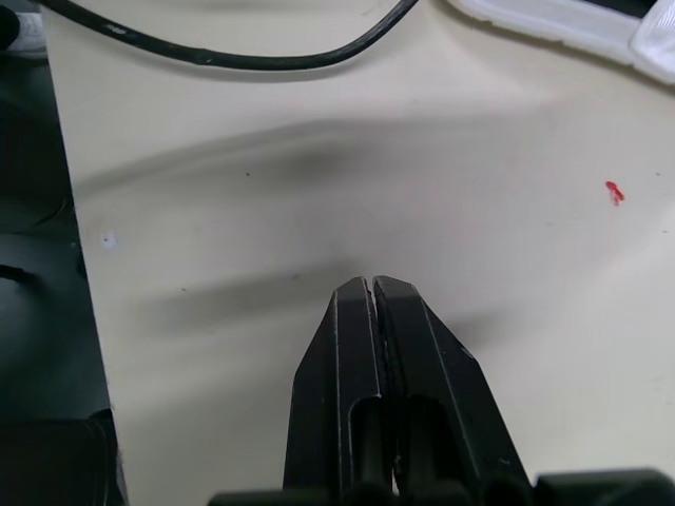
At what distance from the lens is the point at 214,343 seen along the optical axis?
0.116 meters

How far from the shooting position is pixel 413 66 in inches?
6.66

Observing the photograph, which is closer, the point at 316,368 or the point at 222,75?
the point at 316,368

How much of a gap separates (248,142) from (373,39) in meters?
0.072

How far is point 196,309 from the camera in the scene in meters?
0.121

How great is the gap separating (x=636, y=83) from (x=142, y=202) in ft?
0.784

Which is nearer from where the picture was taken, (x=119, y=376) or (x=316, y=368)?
(x=316, y=368)

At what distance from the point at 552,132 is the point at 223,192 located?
14.8 cm

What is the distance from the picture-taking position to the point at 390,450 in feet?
0.207

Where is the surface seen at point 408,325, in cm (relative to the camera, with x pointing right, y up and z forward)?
(1.3, -1.3, 7.4)

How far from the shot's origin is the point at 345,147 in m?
0.150

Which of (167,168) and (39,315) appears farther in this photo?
(39,315)

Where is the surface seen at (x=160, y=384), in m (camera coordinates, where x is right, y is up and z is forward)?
(-0.052, -0.038, 0.120)

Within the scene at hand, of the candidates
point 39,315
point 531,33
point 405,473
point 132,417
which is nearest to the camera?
point 405,473

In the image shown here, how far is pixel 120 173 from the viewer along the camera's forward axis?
13.4 centimetres

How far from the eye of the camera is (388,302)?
0.264 feet

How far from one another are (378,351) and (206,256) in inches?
2.87

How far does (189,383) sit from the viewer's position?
4.72 inches

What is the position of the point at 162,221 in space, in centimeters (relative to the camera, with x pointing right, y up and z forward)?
(-5.8, 1.0, 13.4)

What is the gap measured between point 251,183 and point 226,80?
45 millimetres

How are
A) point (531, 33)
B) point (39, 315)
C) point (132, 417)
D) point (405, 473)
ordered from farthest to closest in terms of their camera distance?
1. point (39, 315)
2. point (531, 33)
3. point (132, 417)
4. point (405, 473)

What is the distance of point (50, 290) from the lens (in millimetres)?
773

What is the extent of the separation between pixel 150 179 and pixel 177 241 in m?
0.024
